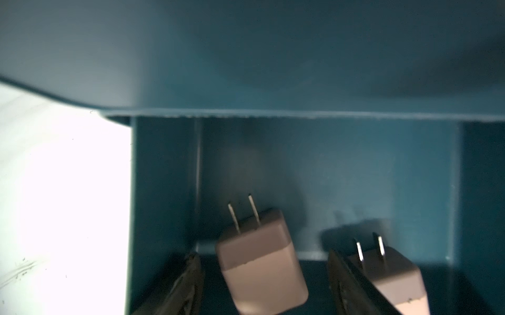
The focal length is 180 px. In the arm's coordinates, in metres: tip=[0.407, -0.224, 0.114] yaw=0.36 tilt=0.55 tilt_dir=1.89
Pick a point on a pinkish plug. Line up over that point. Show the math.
Pinkish plug: pixel (260, 267)
Where the gripper would land: (259, 257)
Error right in the picture ≈ 0.000 m
Error up in the picture ≈ -0.004 m
Picture right, in the arm's axes = (cos(yaw), sin(yaw)) = (cos(0.36), sin(0.36)) = (0.936, 0.352)
Picture up, in the arm's axes = (-sin(yaw), cos(yaw)) = (-0.352, 0.936)
Move = error right * picture right + error up * picture up = 0.000 * (0.936, 0.352) + (-0.004) * (-0.352, 0.936) = (0.001, -0.004) m
Goal = tip + move = (0.407, -0.224) + (0.001, -0.004) = (0.408, -0.228) m
Distance to move = sqrt(0.001^2 + (-0.004)^2) = 0.004 m
Lined up to begin with (within 0.02 m)? 0.004 < 0.02, so yes
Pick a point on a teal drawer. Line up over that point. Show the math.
Teal drawer: pixel (328, 177)
Where the gripper would land: (259, 257)
Error right in the picture ≈ 0.048 m
Error up in the picture ≈ 0.040 m
Picture right, in the arm's axes = (cos(yaw), sin(yaw)) = (cos(0.36), sin(0.36)) = (0.936, 0.352)
Picture up, in the arm's axes = (-sin(yaw), cos(yaw)) = (-0.352, 0.936)
Move = error right * picture right + error up * picture up = 0.048 * (0.936, 0.352) + 0.040 * (-0.352, 0.936) = (0.031, 0.054) m
Goal = tip + move = (0.407, -0.224) + (0.031, 0.054) = (0.438, -0.170) m
Distance to move = sqrt(0.031^2 + 0.054^2) = 0.062 m
Lined up to begin with (within 0.02 m)? 0.062 >= 0.02, so no
